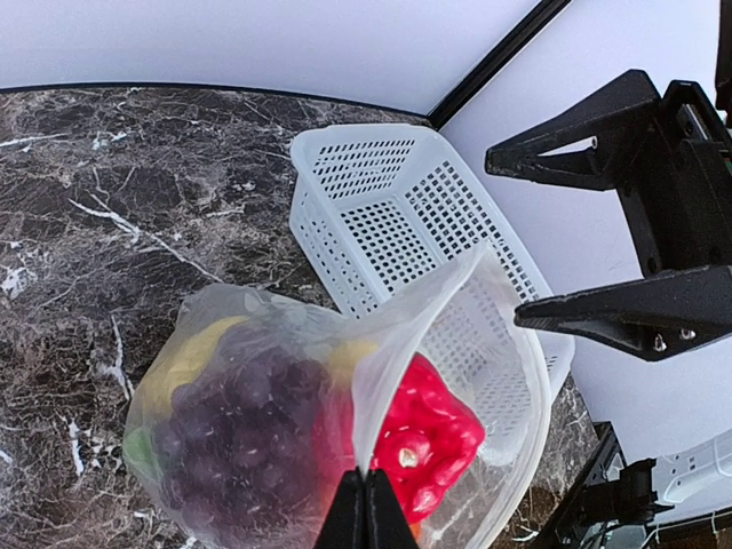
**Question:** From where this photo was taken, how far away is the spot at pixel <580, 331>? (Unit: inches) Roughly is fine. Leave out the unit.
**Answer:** 5

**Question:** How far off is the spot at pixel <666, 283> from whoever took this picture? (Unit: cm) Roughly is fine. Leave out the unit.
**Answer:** 10

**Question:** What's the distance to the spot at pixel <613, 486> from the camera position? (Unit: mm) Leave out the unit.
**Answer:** 420

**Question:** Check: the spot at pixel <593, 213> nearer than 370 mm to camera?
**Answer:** Nope

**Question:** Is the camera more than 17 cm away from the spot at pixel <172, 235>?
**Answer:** Yep

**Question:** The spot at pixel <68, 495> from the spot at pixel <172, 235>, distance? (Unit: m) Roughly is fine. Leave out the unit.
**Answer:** 0.24

